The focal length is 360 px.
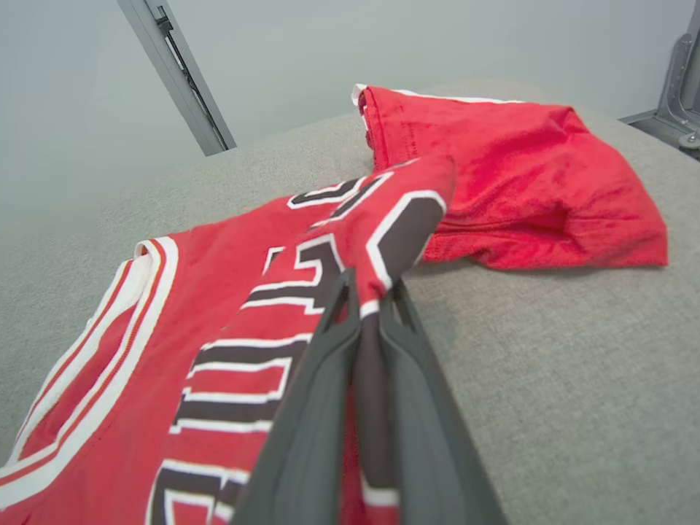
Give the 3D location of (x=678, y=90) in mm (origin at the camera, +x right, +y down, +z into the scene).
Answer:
(758, -398, 751)

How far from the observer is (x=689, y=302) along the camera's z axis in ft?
0.480

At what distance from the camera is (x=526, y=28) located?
0.655 meters

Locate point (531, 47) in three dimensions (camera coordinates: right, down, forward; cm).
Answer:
(36.0, -42.8, 67.7)

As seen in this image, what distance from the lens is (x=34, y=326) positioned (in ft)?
0.759

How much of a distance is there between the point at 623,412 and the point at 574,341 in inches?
1.27

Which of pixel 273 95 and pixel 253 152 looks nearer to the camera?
pixel 253 152

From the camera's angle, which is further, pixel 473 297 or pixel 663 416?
pixel 473 297

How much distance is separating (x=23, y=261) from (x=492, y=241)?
1.176 feet

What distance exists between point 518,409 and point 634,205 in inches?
4.86

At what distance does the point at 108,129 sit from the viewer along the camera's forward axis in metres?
0.656

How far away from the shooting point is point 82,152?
67.0 centimetres

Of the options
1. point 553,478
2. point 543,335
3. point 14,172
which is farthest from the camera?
point 14,172

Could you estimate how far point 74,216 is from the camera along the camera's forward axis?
1.109 feet

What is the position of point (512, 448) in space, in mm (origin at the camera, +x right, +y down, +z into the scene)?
(58, 67, 124)

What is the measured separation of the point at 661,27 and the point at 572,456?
98.8 cm

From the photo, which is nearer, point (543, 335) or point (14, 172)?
point (543, 335)

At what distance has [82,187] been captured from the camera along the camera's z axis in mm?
708

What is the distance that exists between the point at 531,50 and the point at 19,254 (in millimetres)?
847

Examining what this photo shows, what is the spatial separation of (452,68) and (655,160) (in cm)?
56.5

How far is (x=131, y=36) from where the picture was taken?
0.581 meters

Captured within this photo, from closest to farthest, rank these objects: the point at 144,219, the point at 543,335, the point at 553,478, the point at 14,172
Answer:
the point at 553,478
the point at 543,335
the point at 144,219
the point at 14,172

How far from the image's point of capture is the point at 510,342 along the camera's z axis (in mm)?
154
